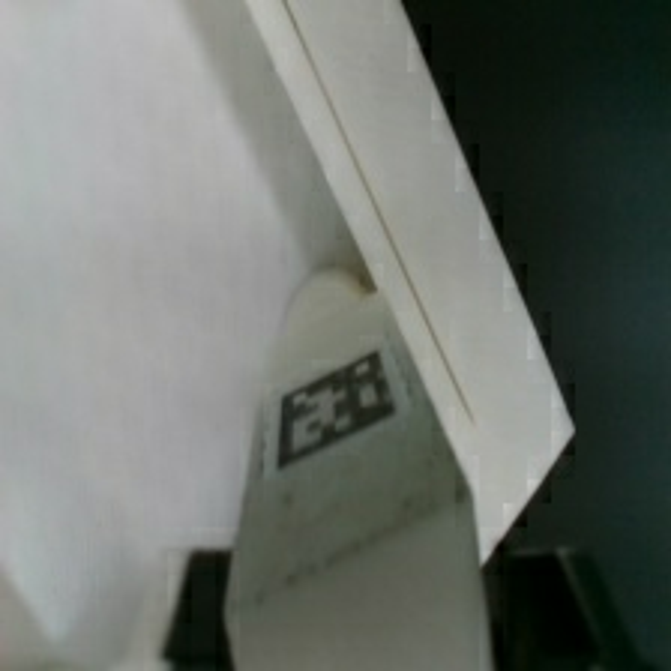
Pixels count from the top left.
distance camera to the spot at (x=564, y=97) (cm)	14
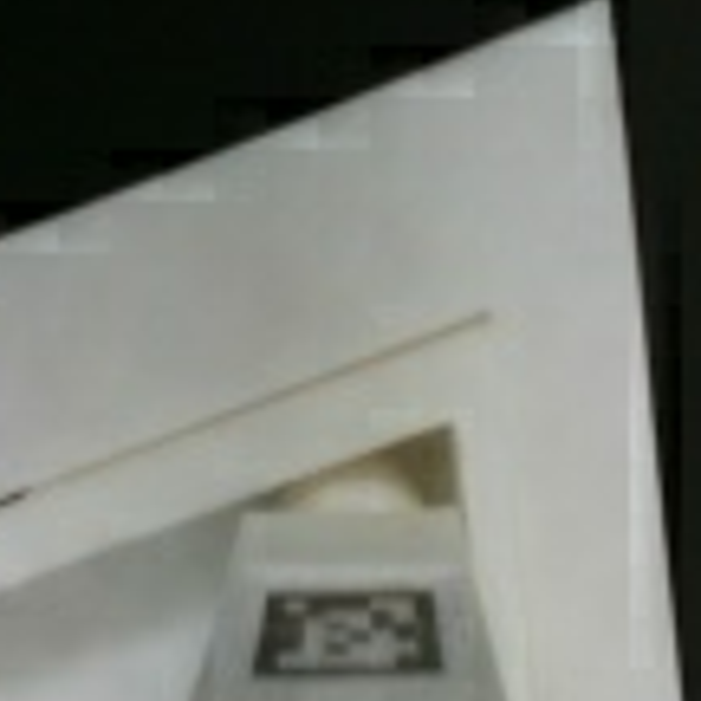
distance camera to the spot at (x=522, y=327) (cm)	14
